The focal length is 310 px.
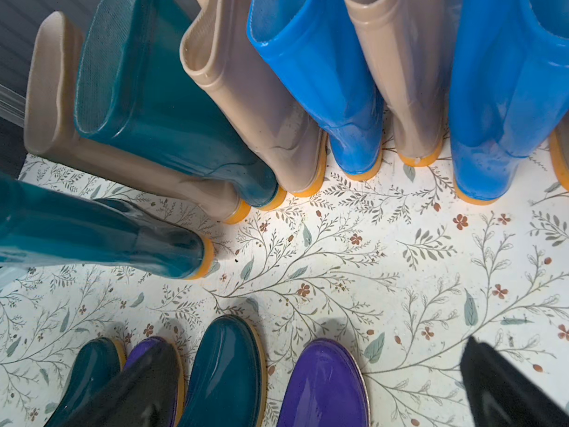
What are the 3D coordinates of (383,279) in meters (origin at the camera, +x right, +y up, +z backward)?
(0.121, -0.074, -0.375)

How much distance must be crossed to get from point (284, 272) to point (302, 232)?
0.055 meters

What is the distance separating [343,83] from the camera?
24.9cm

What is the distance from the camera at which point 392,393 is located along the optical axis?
34.0cm

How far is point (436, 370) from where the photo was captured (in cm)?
32.7

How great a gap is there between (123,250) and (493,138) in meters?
0.356

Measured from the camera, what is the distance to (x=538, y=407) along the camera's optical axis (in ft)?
0.209

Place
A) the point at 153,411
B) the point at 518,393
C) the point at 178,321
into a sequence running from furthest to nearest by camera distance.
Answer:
the point at 178,321, the point at 153,411, the point at 518,393

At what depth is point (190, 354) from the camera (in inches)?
18.09

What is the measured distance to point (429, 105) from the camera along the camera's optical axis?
299 mm

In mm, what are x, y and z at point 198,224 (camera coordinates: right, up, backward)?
(-132, -14, -523)

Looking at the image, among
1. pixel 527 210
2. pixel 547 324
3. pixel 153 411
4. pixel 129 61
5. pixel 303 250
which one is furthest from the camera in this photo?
pixel 303 250

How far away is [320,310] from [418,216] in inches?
6.47

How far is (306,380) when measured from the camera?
0.347 m

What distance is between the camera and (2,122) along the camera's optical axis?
817 millimetres

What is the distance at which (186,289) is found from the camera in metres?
0.494

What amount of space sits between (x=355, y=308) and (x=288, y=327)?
0.088 m

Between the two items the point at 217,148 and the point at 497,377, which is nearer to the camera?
the point at 497,377

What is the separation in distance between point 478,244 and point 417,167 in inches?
4.51

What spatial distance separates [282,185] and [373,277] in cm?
16.2

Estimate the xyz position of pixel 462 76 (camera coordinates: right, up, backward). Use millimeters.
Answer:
(162, 116, -257)

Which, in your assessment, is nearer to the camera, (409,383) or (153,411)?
(153,411)

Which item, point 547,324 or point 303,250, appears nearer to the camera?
point 547,324
